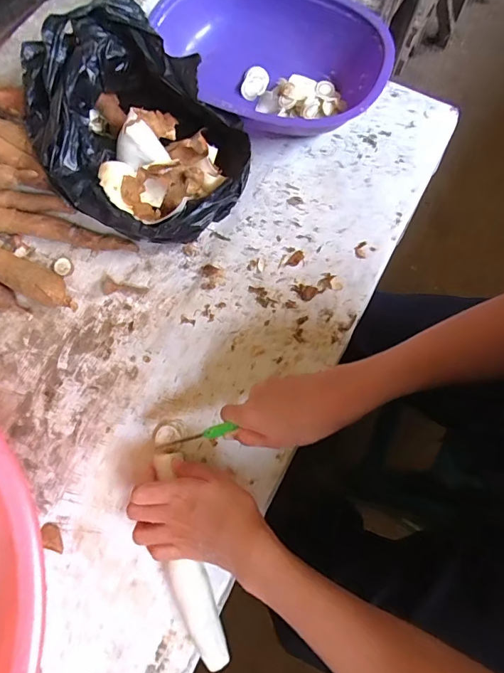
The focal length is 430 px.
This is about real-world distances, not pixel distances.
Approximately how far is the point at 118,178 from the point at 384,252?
1.049ft

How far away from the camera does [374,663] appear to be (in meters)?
0.298

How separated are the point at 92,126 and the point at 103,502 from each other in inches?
17.95

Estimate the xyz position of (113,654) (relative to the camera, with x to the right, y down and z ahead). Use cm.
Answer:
(-12.6, 28.6, 42.3)

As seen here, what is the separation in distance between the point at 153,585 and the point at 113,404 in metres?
0.176

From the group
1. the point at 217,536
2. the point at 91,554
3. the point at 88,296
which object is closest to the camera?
the point at 217,536

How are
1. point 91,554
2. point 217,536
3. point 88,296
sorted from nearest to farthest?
1. point 217,536
2. point 91,554
3. point 88,296

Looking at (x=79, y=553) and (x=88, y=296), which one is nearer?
(x=79, y=553)

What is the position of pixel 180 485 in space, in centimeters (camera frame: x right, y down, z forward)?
(-6.4, 12.9, 39.4)

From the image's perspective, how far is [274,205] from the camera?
51.3 cm

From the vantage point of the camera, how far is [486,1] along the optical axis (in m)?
1.331

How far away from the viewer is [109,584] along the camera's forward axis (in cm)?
43.5

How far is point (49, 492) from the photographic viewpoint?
1.496 feet

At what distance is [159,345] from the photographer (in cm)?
48.1

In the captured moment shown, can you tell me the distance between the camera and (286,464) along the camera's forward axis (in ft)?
1.503

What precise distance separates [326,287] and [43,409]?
13.45 inches

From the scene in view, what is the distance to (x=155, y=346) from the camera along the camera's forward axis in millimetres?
481

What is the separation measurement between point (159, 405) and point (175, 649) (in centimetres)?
21.7

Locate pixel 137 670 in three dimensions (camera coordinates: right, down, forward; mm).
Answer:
(-103, 298, 421)

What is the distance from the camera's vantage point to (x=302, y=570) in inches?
13.42

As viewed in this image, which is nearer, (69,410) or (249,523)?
(249,523)

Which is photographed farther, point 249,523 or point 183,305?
point 183,305

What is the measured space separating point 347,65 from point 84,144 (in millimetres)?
356
